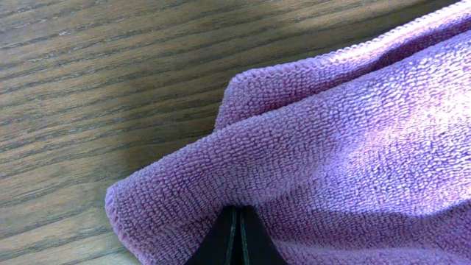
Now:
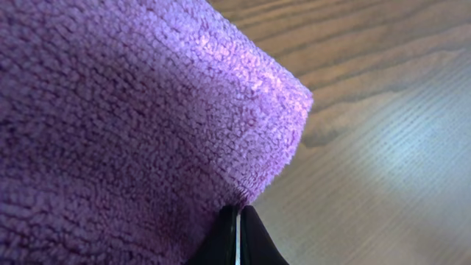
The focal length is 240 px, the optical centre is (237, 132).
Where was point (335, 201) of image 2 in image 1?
out of view
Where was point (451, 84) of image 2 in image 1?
out of view
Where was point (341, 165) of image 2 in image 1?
out of view
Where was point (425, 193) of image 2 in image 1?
out of view
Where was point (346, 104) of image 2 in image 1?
out of view
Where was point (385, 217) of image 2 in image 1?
out of view
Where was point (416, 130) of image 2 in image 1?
out of view
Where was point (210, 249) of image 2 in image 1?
on the gripper
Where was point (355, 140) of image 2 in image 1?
out of view
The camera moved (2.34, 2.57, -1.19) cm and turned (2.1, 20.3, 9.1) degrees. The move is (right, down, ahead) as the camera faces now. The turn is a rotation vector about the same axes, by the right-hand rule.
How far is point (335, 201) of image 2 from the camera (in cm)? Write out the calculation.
Match in image 1: out of view, so can't triangulate
Estimated depth: about 15.7 cm
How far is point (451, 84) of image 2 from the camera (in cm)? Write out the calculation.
Match in image 1: out of view, so can't triangulate
Estimated depth: about 21.5 cm
